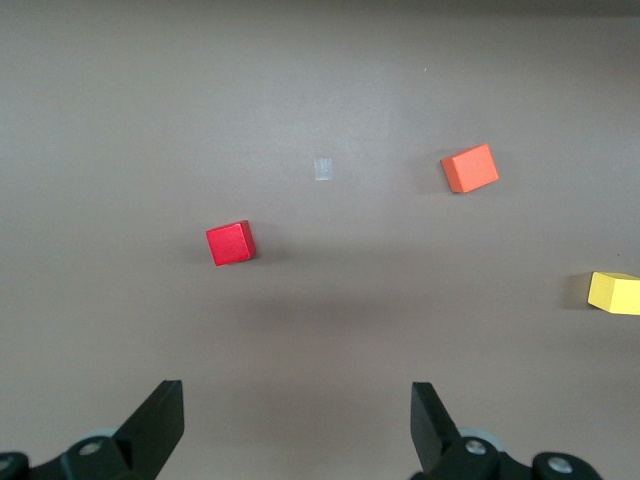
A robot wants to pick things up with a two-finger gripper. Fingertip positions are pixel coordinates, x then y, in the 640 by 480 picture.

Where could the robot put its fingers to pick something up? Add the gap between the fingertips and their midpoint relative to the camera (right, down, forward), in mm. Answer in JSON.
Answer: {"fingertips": [[454, 143], [478, 194]], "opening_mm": 80, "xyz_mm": [198, -104, 533]}

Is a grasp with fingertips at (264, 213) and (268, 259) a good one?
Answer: No

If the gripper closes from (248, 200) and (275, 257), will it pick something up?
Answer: No

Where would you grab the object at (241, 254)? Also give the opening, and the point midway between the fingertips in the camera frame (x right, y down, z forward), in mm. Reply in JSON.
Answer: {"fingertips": [[208, 248], [258, 235]], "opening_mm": 74, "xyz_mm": [-127, -4, 547]}

